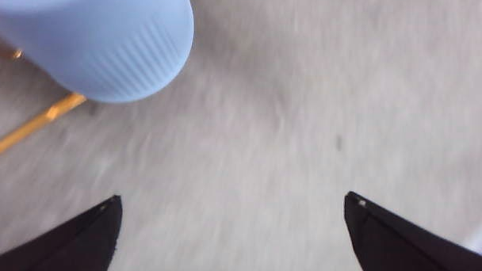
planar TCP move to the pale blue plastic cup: 3.7 cm to the left, then 6.8 cm up.
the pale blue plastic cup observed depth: 9.8 cm.
